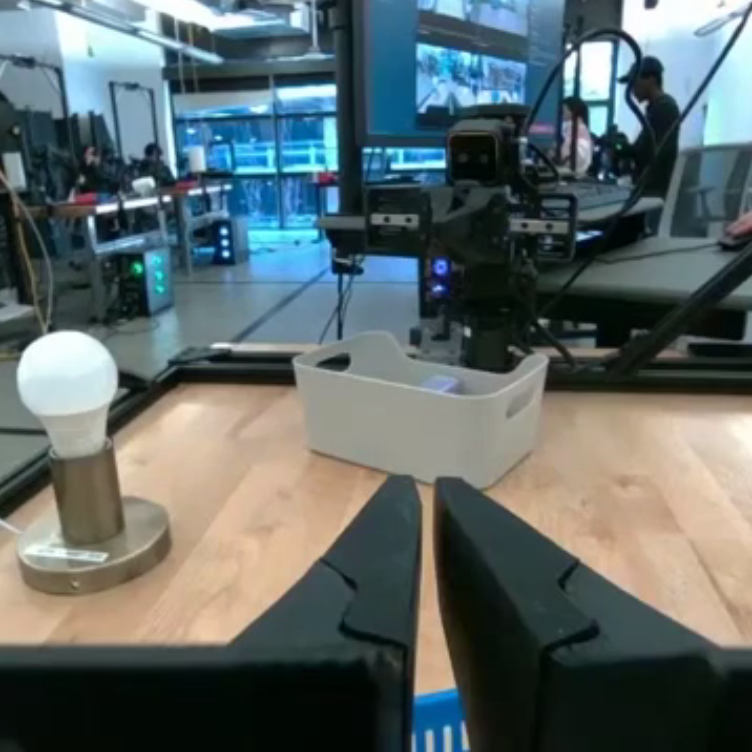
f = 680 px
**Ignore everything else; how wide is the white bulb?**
approximately 5.3 cm

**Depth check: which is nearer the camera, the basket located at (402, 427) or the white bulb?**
the white bulb

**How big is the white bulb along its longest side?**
approximately 7.8 cm

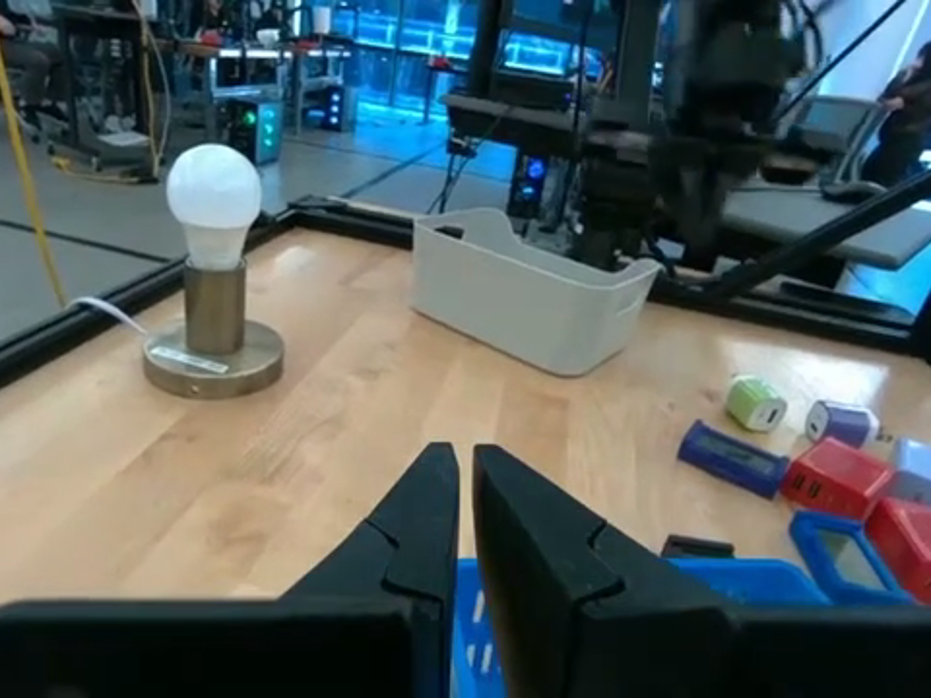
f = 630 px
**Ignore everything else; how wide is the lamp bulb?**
approximately 5.6 cm

